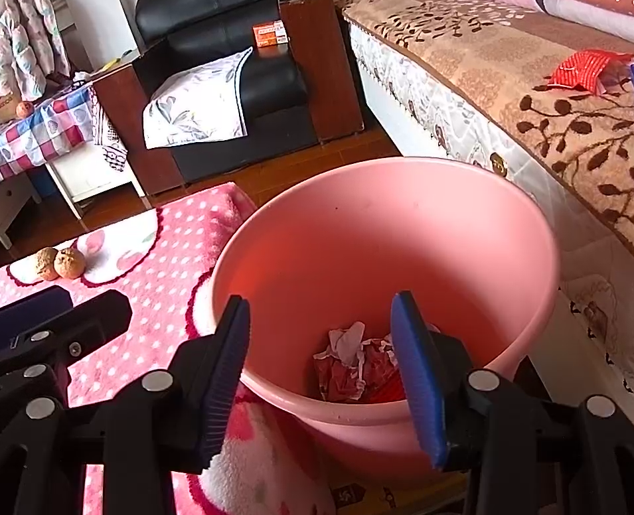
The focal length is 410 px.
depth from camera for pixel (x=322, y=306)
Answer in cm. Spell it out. thirty-nine centimetres
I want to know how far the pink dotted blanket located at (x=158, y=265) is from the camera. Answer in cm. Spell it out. thirty-six centimetres
